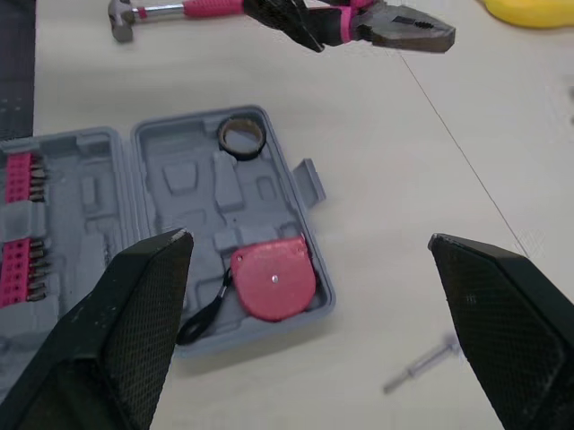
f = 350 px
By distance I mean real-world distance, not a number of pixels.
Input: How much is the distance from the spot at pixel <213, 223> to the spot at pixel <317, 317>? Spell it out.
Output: Eleven centimetres
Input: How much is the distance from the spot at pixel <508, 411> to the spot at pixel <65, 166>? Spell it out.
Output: Thirty-two centimetres
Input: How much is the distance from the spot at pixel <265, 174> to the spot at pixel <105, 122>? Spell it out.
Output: Sixteen centimetres
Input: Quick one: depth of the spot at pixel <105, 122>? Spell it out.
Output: Thirty-one centimetres
